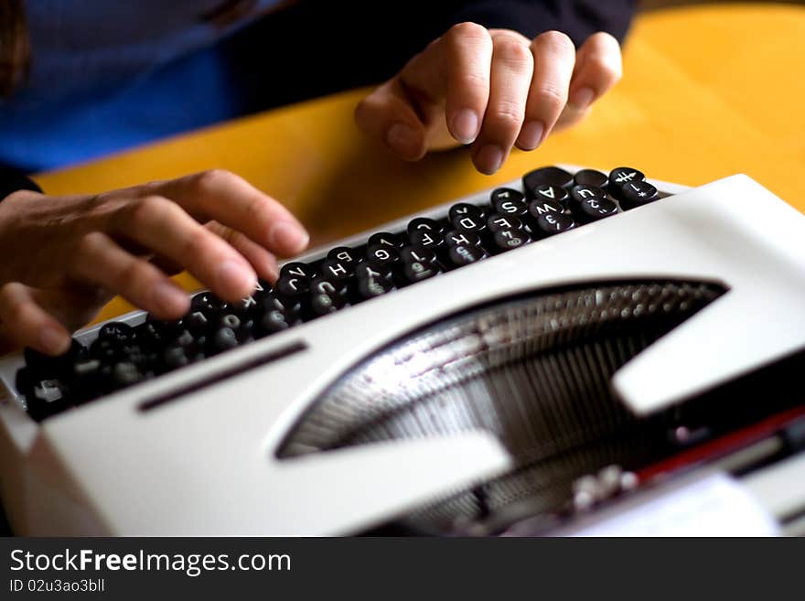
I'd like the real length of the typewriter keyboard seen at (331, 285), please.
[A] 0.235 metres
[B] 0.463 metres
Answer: [A]
